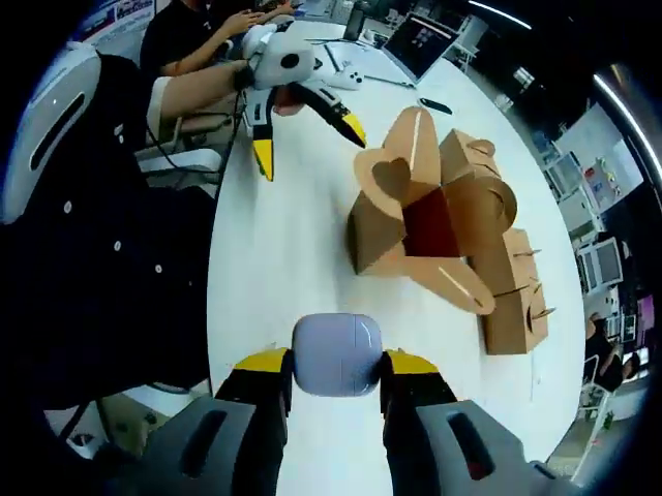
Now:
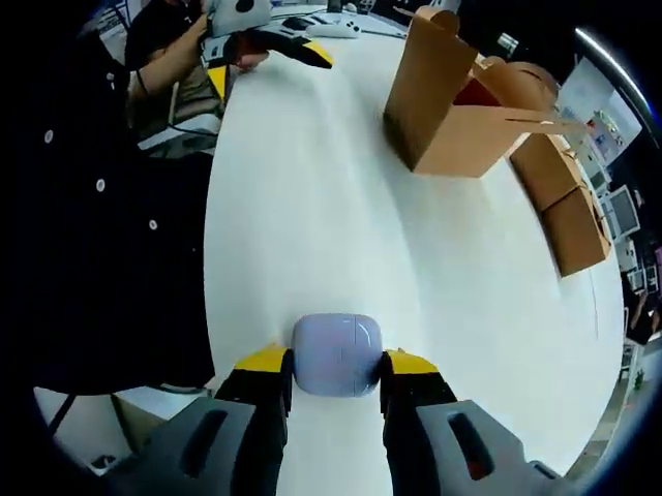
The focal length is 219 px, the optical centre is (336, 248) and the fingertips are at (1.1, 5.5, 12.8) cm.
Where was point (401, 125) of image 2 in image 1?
[357, 234]
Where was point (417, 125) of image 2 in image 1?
[365, 246]
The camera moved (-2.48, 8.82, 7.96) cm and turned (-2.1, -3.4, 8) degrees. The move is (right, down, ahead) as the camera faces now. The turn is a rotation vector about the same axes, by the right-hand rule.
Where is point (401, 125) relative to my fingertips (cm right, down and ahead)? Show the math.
In image 1: (357, 234)
Lens distortion: too large to triangulate
Depth by eye ≈ 18.2 cm
Right of the camera ≈ 6.4 cm
Down from the camera ≈ -12.0 cm
Offset = (right, down, depth) - fingertips = (6.4, -12.0, 18.2) - (1.1, 5.5, 12.8) = (5.3, -17.5, 5.4) cm
If I closed now, would that point be between the fingertips? no
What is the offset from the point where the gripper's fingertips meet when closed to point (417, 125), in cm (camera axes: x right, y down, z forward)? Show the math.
In image 1: (365, 246)
Lens distortion: too large to triangulate
Depth by eye ≈ 15.7 cm
Right of the camera ≈ 7.0 cm
Down from the camera ≈ -10.6 cm
Offset = (right, down, depth) - fingertips = (7.0, -10.6, 15.7) - (1.1, 5.5, 12.8) = (5.9, -16.1, 2.9) cm
If I closed now, would that point be between the fingertips? no
